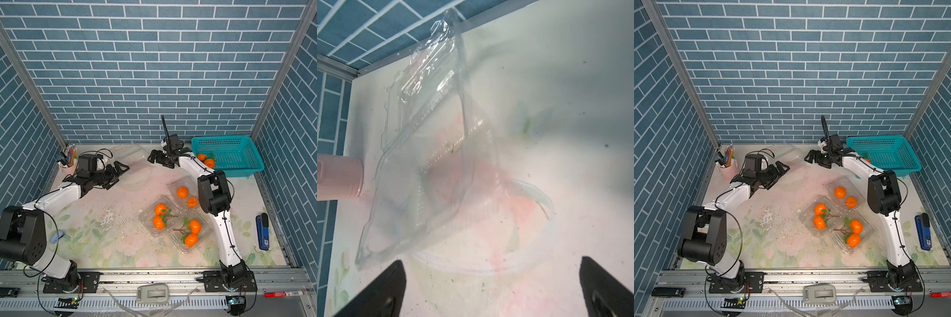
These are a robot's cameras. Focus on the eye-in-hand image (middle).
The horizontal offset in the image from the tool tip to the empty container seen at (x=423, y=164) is 99 millimeters to the left.
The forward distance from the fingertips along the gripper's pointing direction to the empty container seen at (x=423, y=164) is 180 millimeters.
